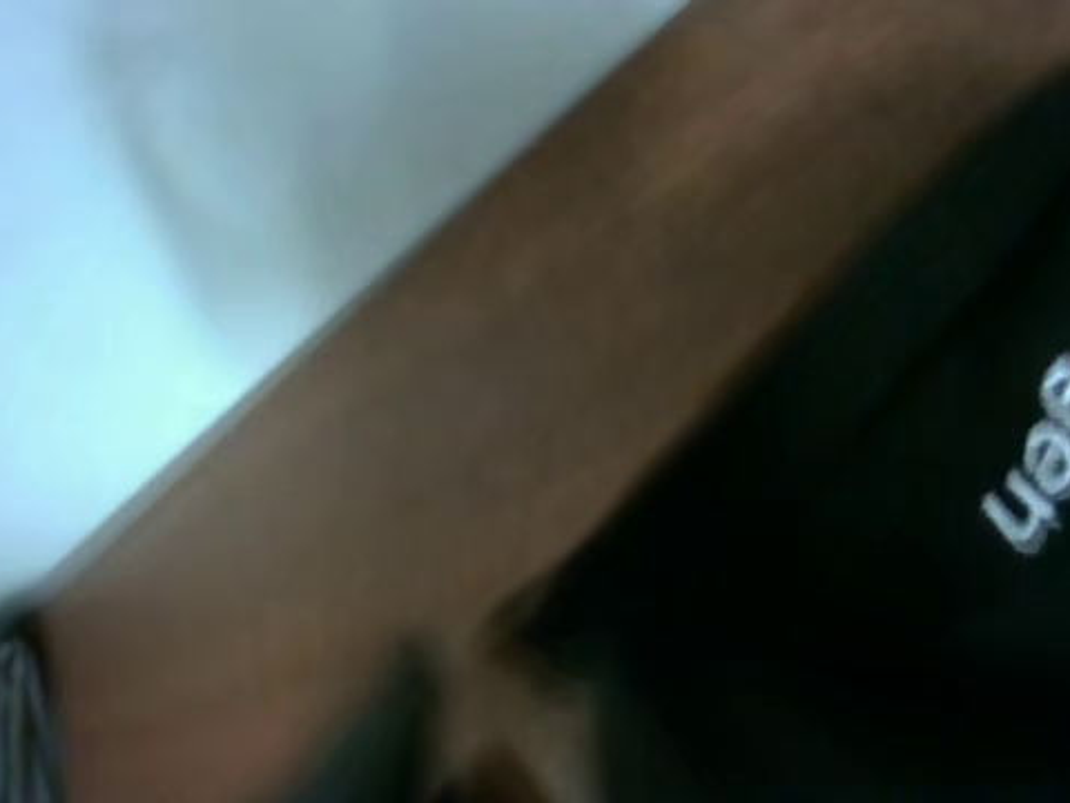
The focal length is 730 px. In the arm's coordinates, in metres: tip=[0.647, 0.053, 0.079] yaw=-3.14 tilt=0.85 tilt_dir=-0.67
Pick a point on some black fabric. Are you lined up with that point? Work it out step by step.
Black fabric: at (837, 643)
Spot straight below the gripper: (748, 584)
Error right in the image: about 0.018 m
Error up in the image: about -0.009 m
Image right, in the arm's axes = (cos(yaw), sin(yaw)) = (cos(-3.14), sin(-3.14)) = (-1.000, -0.002)
Image up, in the arm's axes = (-sin(yaw), cos(yaw)) = (0.002, -1.000)
Move = error right * image right + error up * image up = 0.018 * (-1.000, -0.002) + (-0.009) * (0.002, -1.000) = (-0.018, 0.009) m
New position = tip + move = (0.647, 0.053) + (-0.018, 0.009) = (0.629, 0.062) m
Length of the move = sqrt((-0.018)^2 + 0.009^2) = 0.02012 m
Lined up (within 0.02 m)? 0.02012 >= 0.02, so no
